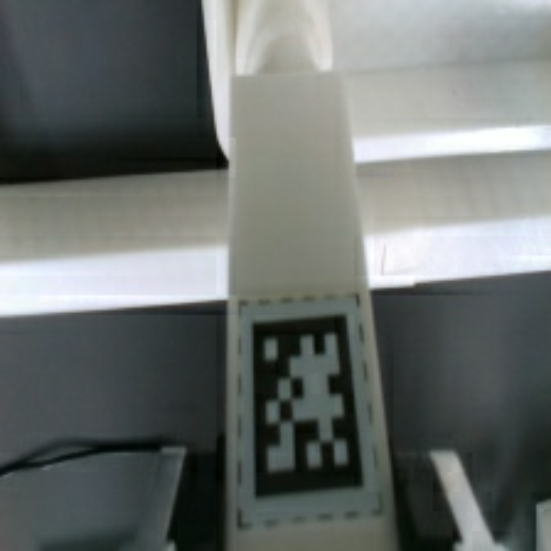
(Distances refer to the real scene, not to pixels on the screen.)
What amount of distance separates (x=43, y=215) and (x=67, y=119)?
27 mm

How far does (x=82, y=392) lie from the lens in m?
0.265

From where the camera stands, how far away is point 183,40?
16.1 centimetres

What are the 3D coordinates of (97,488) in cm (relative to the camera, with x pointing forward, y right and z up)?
(32.2, -15.0, -10.1)

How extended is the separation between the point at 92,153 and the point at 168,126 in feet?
0.124

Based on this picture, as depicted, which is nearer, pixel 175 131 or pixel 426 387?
pixel 175 131

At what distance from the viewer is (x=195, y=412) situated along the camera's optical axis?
279 mm

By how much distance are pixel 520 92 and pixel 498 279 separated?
88mm

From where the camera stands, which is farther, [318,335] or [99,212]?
[99,212]

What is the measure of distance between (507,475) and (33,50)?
1.242ft

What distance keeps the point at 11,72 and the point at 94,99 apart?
1.33 inches

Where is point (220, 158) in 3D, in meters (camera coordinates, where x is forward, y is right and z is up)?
(0.186, -0.028, 0.030)

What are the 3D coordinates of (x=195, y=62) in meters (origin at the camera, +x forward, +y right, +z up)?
(0.165, -0.036, 0.050)

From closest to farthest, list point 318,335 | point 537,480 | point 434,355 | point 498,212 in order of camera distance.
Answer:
1. point 318,335
2. point 498,212
3. point 434,355
4. point 537,480

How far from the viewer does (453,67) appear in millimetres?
167

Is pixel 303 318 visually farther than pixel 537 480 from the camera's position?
No

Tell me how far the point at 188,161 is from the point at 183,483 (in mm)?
124

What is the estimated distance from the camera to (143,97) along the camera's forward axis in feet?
0.563

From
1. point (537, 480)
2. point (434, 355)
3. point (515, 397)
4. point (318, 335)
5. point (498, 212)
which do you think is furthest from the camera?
point (537, 480)

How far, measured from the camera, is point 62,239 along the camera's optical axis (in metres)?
0.172

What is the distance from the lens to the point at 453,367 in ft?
0.874

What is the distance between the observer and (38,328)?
0.236 m

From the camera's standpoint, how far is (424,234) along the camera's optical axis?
0.554 feet
